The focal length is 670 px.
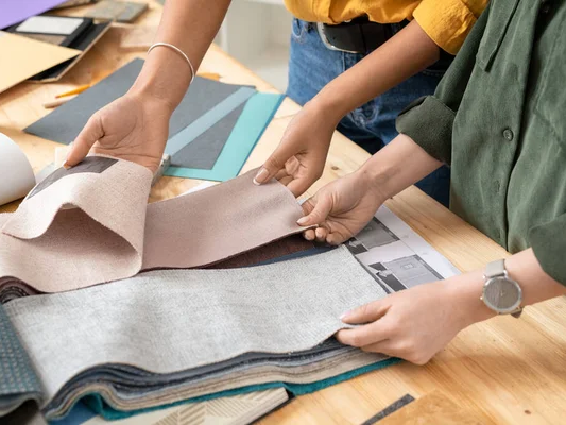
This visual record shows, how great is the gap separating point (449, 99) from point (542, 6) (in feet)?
0.71

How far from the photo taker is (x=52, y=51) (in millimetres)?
1539

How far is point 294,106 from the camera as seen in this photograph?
142 cm

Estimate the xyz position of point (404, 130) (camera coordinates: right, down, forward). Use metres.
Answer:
(0.20, -0.13, 1.09)

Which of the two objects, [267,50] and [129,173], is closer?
[129,173]

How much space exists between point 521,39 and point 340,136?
47 cm

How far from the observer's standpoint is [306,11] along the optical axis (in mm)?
1246

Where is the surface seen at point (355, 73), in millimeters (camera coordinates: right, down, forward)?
(124, -238, 1149)

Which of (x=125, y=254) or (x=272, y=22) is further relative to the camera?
(x=272, y=22)

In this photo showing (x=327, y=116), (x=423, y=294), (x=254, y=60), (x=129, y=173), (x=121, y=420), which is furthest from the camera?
(x=254, y=60)

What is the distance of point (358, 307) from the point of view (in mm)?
832

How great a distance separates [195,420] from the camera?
2.30 feet

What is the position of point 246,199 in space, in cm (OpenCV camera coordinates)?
(-6, -2, 104)

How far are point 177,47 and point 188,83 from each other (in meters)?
0.07

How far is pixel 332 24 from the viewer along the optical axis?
1.28 meters

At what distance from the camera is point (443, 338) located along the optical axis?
80 centimetres

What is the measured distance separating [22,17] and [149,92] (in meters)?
0.77

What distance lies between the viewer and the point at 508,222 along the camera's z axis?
101 cm

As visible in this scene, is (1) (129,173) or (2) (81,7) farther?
(2) (81,7)

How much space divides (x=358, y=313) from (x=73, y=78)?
1.00 meters

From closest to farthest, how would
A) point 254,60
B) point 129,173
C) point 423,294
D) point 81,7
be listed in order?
point 423,294
point 129,173
point 81,7
point 254,60

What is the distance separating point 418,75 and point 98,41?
840mm

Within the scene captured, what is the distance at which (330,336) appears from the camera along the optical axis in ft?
2.62
